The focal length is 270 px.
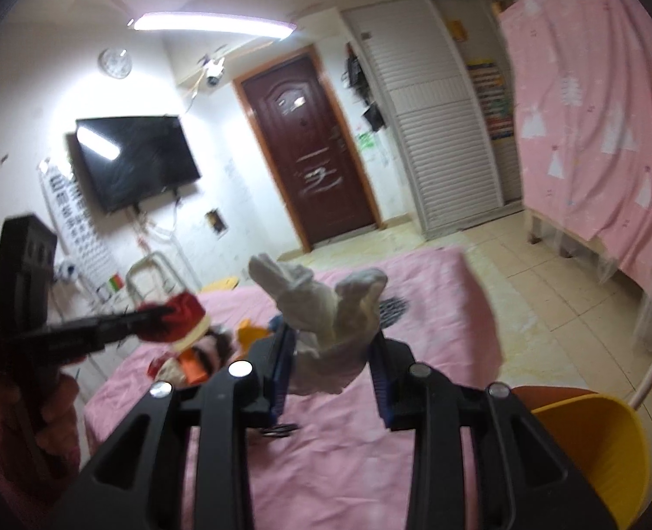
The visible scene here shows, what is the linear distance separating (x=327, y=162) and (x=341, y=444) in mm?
2642

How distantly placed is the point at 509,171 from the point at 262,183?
7.775 feet

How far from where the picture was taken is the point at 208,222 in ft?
6.074

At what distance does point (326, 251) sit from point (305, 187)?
27.65 inches

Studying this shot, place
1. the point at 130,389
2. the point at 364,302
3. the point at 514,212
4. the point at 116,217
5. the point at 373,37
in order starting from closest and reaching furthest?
the point at 364,302 < the point at 130,389 < the point at 116,217 < the point at 373,37 < the point at 514,212

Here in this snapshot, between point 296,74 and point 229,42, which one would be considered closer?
point 229,42

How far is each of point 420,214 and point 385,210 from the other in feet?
2.235

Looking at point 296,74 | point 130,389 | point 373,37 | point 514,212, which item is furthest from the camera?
point 296,74

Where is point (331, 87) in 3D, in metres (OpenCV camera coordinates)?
(0.049, -1.677, 2.128)

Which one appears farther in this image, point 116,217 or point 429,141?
point 429,141

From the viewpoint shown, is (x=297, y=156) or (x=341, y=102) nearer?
(x=341, y=102)

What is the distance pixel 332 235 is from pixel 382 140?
3.709 ft

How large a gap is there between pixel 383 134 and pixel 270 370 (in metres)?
2.322

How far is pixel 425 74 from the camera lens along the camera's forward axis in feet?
4.977

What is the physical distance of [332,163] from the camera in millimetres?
2540

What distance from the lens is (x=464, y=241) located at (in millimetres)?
1840

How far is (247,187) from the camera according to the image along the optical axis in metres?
2.644

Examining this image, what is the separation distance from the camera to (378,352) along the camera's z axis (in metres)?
0.090

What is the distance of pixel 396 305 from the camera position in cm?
29.4

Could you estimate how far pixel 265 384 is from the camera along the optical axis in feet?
0.248

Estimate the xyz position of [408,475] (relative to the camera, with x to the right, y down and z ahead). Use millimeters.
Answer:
(52, 135, 125)

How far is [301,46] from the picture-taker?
76.72 inches

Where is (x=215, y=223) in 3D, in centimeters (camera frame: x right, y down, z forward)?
(-86.3, -31.9, 194.5)
